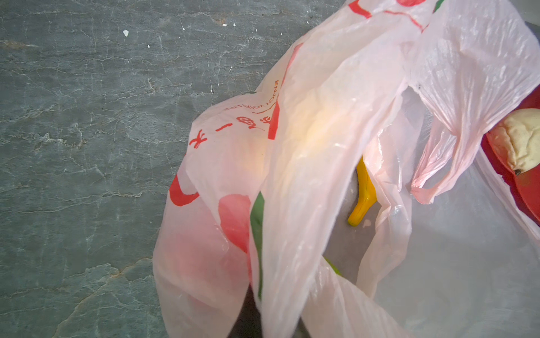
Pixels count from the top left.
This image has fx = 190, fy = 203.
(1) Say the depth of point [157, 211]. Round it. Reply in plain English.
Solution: The camera is 19cm from point [157, 211].
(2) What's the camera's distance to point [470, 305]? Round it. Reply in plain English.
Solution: 22cm or so.
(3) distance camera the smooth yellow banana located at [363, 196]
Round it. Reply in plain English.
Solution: It's about 23cm away.
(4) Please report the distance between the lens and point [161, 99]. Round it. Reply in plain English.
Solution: 23cm, roughly.
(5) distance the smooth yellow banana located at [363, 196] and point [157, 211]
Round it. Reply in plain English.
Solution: Estimated: 23cm.
